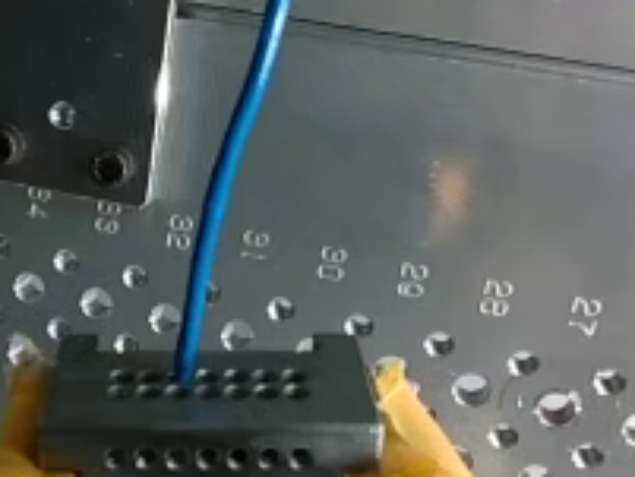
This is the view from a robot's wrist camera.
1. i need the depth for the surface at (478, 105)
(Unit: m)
0.23 m.
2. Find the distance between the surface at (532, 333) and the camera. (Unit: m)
0.24 m.
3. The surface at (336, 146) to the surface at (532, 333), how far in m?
0.07 m.
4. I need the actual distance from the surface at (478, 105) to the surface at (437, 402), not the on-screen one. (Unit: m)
0.07 m.
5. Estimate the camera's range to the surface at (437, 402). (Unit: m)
0.25 m.
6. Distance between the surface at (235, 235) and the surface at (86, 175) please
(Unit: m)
0.04 m.
